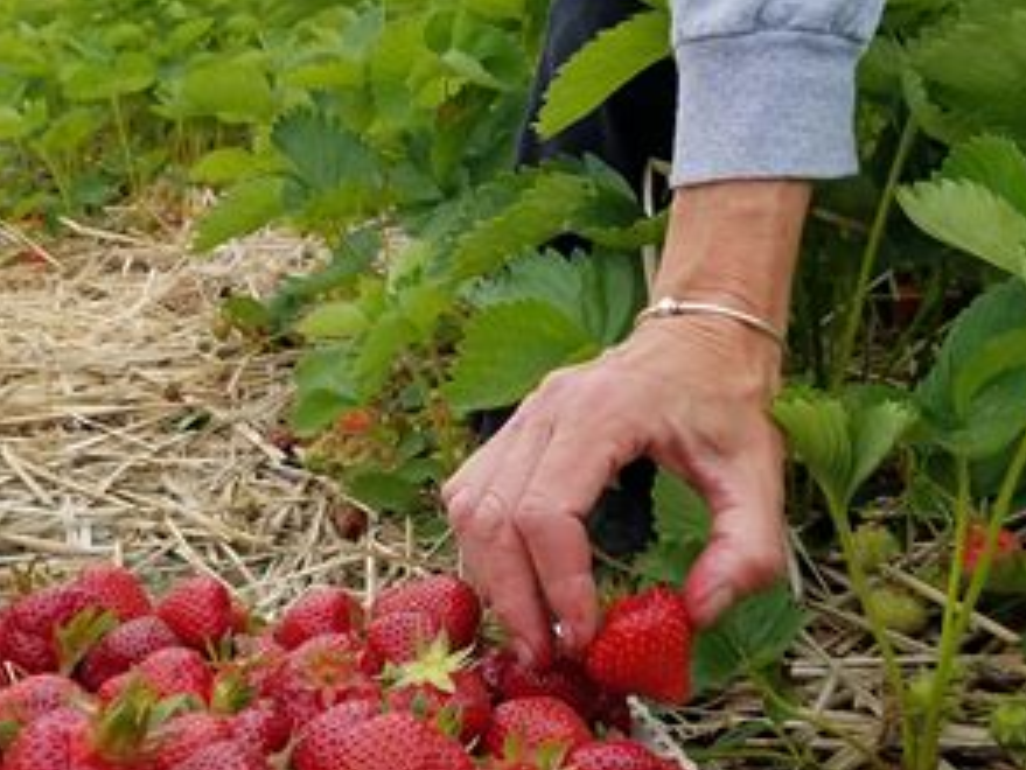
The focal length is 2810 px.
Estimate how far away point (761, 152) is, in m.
1.168
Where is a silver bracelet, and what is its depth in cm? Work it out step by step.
Location: (712, 309)
Edges: (642, 309), (786, 337)
Apparent size = √((786 - 642)² + (337 - 309)²) = 147 px
Real size ≈ 6.1 cm
Depth = focal length × real size / apparent size = 2810 × 6.1 / 147 = 116.6 cm
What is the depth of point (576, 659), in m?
1.161
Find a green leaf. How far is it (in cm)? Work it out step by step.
Location: (985, 376)
Edges: (954, 453), (1020, 281)
Apparent size = √((1020 - 954)² + (453 - 281)²) = 184 px
Real size ≈ 7.7 cm
Depth = focal length × real size / apparent size = 2810 × 7.7 / 184 = 117.6 cm
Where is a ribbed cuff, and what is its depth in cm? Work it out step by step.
Location: (765, 106)
Edges: (677, 127), (856, 89)
Apparent size = √((856 - 677)² + (127 - 89)²) = 183 px
Real size ≈ 7.6 cm
Depth = focal length × real size / apparent size = 2810 × 7.6 / 183 = 116.7 cm
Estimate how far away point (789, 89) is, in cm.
116.5
